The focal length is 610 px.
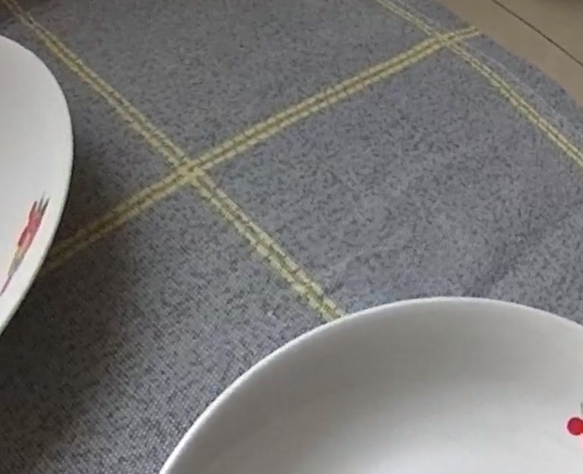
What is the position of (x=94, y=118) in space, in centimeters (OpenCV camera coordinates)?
(-7.4, -4.7, 22.1)

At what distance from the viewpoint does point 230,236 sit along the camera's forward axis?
7.74 inches

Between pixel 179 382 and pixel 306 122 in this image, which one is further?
pixel 306 122

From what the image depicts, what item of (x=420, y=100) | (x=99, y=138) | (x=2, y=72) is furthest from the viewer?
(x=420, y=100)

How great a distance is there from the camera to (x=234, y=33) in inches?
10.26

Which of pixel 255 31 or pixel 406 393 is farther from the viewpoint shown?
pixel 255 31

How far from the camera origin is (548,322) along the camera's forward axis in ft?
0.51

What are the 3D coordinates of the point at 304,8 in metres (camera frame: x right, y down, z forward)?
(0.005, -0.112, 0.280)

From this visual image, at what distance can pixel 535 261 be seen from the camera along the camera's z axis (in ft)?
0.69

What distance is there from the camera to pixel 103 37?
0.824 feet

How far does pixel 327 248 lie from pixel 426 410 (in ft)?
0.21

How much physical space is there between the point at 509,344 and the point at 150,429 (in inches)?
3.97

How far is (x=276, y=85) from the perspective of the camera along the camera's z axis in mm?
242

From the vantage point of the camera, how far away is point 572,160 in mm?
247

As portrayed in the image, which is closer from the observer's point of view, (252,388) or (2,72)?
(252,388)

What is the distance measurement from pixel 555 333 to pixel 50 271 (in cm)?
15.1

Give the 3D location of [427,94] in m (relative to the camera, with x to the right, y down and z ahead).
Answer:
(0.057, -0.063, 0.254)

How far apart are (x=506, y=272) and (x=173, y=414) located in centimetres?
12.3

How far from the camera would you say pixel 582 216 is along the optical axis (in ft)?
0.75

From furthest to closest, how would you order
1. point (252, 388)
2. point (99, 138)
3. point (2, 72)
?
point (99, 138), point (2, 72), point (252, 388)

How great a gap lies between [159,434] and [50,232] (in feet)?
0.20

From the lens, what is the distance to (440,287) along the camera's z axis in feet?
0.64

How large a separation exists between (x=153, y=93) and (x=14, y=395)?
12.8cm
